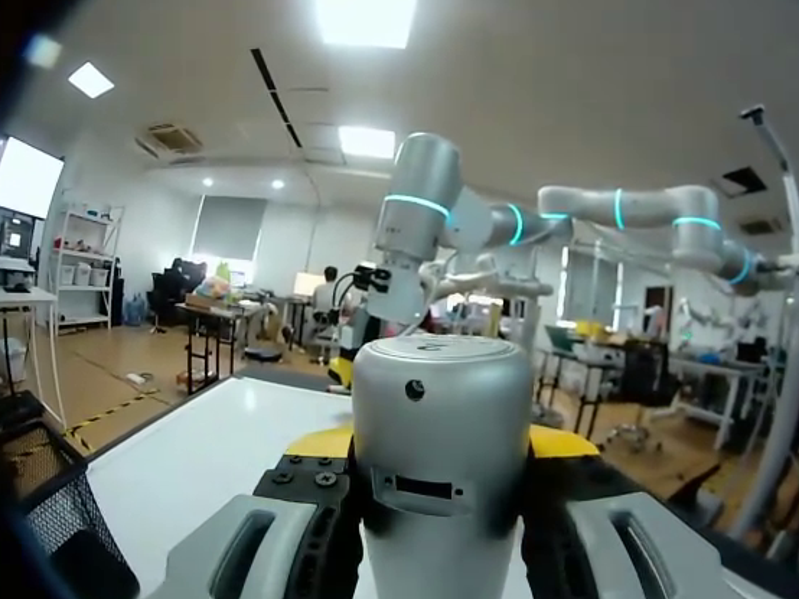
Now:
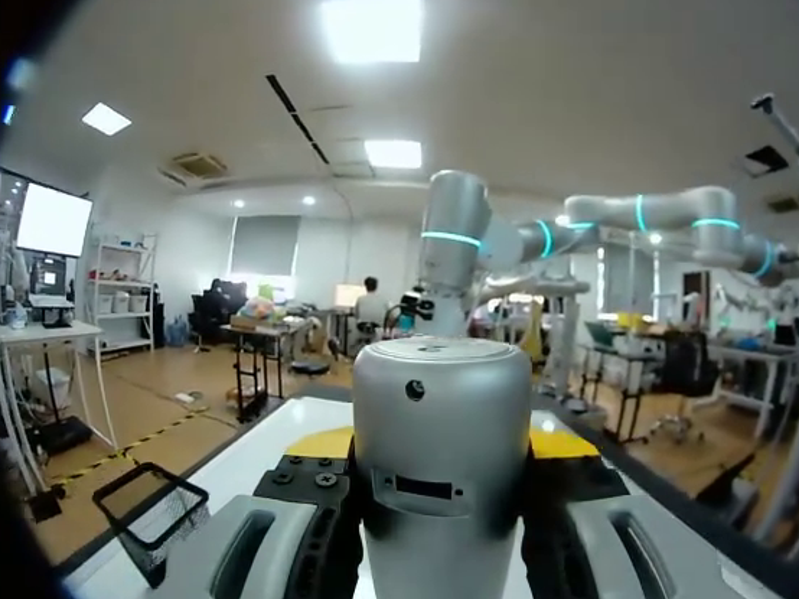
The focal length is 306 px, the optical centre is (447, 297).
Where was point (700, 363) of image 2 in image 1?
[660, 374]
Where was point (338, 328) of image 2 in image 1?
[294, 316]
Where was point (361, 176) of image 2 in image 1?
[332, 163]
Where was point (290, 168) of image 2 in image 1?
[262, 149]
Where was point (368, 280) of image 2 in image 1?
[328, 270]
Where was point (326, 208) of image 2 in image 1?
[294, 193]
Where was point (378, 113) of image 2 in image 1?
[356, 99]
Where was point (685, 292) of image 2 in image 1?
[647, 305]
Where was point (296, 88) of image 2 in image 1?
[278, 65]
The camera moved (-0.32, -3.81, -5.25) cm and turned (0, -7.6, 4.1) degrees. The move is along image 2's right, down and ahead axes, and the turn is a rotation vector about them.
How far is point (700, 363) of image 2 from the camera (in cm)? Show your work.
Match in image 1: (660, 374)
Lens distortion: too large to triangulate
Estimated depth ≈ 185.3 cm
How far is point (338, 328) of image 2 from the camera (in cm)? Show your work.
Match in image 1: (294, 316)
Lens distortion: too large to triangulate
Estimated depth ≈ 462.0 cm
